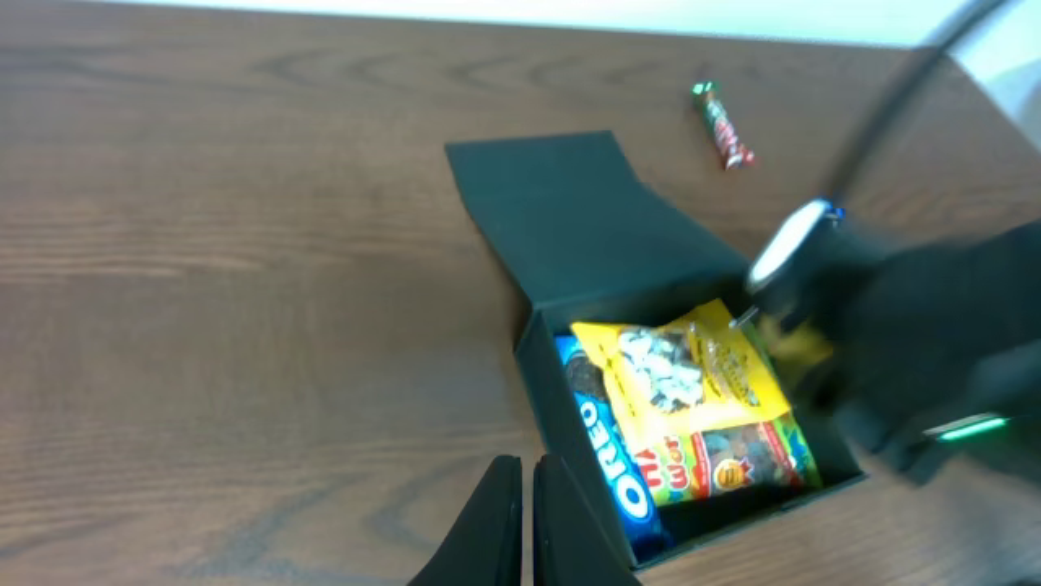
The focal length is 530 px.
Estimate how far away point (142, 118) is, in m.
0.49
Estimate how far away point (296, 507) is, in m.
0.36
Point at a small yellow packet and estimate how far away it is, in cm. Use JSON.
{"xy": [688, 376], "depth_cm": 42.0}
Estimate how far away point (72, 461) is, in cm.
34.5
